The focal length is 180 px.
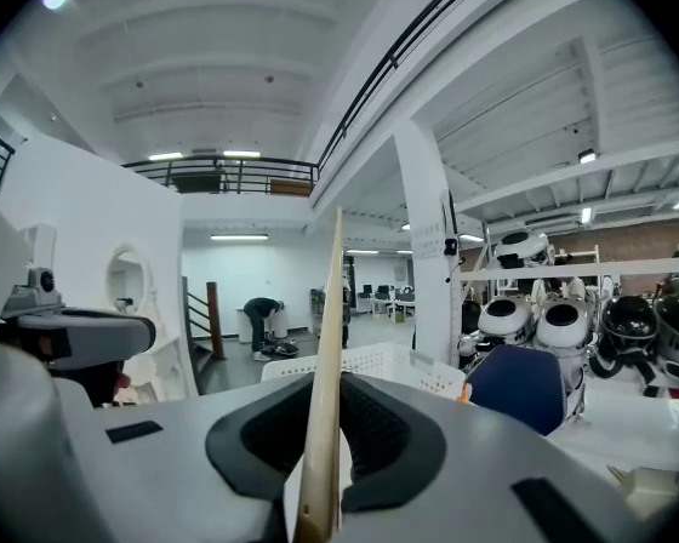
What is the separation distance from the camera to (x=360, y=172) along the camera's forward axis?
191.1cm

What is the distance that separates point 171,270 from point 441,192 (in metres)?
2.203

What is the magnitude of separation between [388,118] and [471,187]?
6.684 ft

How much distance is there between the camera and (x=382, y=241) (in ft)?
17.880

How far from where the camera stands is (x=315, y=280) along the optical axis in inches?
177.81

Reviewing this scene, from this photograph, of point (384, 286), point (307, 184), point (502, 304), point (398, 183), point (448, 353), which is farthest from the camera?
point (384, 286)

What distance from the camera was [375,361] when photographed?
454 millimetres

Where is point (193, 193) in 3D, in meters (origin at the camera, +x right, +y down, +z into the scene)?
(-2.762, -1.528, 2.781)

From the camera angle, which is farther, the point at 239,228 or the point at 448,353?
the point at 239,228

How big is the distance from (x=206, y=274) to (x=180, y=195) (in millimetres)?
2689

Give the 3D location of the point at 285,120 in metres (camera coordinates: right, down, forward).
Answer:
(-1.412, -4.084, 4.047)

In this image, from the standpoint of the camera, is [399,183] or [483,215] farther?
[399,183]

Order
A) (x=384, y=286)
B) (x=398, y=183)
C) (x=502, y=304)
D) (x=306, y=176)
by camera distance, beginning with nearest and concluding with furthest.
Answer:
(x=502, y=304) < (x=398, y=183) < (x=306, y=176) < (x=384, y=286)

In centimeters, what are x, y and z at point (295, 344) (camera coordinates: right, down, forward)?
(-87.3, 145.1, 339.0)

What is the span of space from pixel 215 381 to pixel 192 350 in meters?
0.771

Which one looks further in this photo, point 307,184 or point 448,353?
point 307,184

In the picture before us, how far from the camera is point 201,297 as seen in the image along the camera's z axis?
3.387 meters

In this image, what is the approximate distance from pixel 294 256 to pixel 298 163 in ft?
6.866

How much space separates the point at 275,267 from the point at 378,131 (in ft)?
11.371

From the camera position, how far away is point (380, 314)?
6.225 m

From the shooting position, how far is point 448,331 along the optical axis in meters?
1.019

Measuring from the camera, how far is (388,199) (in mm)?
3103

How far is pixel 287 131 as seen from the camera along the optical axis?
4.439 meters
